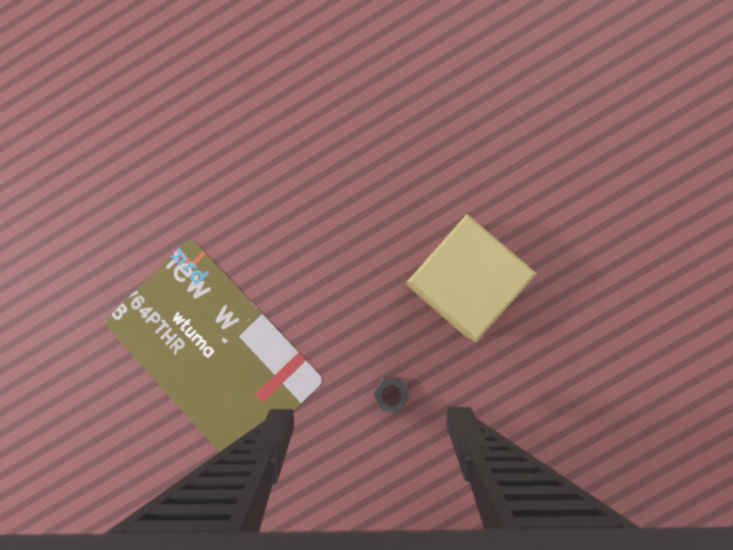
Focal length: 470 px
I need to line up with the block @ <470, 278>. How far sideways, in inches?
Right by 1.4 in.
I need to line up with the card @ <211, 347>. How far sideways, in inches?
Left by 2.7 in.
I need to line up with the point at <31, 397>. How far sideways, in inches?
Left by 5.9 in.
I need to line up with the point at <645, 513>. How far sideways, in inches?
Right by 4.4 in.
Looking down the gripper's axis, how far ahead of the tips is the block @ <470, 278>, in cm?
1.3 cm.
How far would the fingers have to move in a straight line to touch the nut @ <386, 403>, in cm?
3.2 cm.
